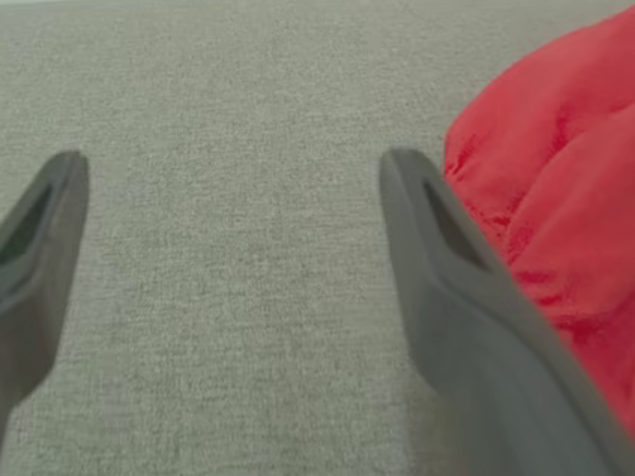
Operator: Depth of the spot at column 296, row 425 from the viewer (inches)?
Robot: 8.2 inches
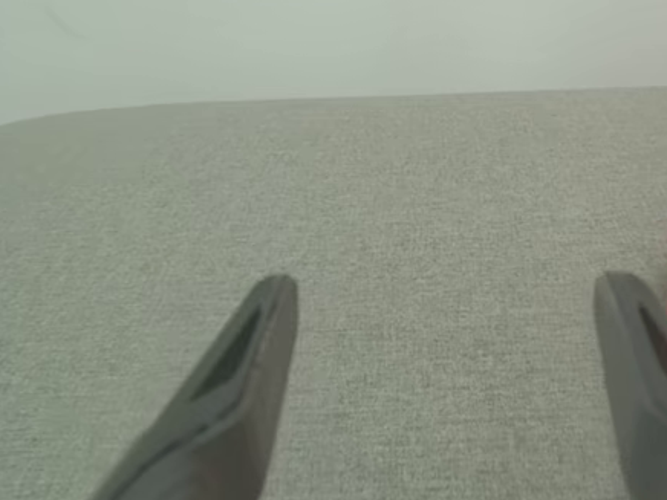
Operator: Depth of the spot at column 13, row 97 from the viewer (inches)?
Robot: 27.5 inches
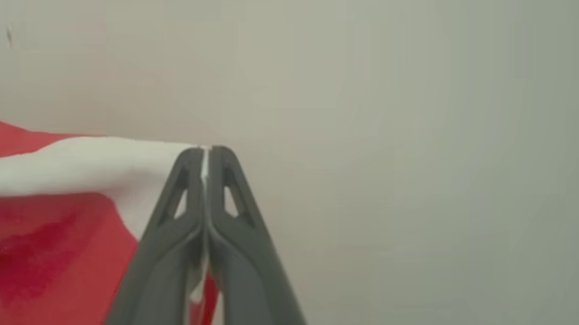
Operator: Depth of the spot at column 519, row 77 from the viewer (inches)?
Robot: 10.0 inches
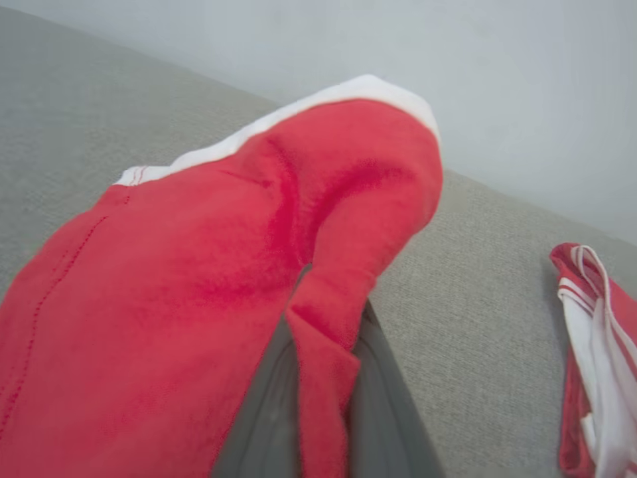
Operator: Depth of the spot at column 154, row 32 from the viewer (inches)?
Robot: 20.2 inches
